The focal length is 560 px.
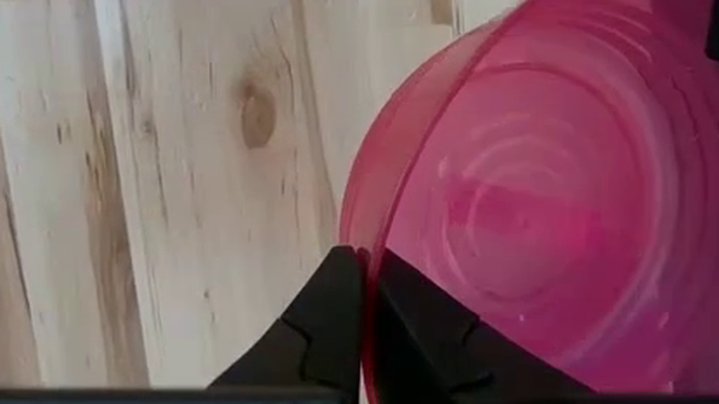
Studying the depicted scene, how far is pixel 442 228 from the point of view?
14.0 centimetres

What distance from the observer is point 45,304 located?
9.15 inches

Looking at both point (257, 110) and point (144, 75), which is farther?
point (257, 110)

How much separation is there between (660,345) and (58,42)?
246 millimetres

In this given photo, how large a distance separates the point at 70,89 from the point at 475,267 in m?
0.188

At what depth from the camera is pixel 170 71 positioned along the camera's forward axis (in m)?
0.248

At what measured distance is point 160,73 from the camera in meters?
0.246

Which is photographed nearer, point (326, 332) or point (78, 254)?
point (326, 332)

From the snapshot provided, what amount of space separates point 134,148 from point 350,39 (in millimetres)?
120

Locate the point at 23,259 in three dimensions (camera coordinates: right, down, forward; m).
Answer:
(-0.144, 0.025, 0.228)

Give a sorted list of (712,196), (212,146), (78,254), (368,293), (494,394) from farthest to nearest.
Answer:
(212,146) → (78,254) → (712,196) → (368,293) → (494,394)

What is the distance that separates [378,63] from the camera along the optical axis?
0.952 ft

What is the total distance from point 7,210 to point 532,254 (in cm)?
20.7

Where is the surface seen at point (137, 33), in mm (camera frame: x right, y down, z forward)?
(-100, -75, 241)

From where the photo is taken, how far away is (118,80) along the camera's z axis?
0.784ft

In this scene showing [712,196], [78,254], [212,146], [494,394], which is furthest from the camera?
[212,146]

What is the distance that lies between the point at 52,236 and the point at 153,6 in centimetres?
11.1

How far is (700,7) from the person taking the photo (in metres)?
0.130

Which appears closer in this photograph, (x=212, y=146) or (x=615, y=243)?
(x=615, y=243)

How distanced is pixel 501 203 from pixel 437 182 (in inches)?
0.78

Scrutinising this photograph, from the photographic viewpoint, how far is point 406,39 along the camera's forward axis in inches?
11.63

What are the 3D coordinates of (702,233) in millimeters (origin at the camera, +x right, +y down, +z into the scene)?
(90, 8, 155)

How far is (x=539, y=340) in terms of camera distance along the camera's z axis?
15.3cm
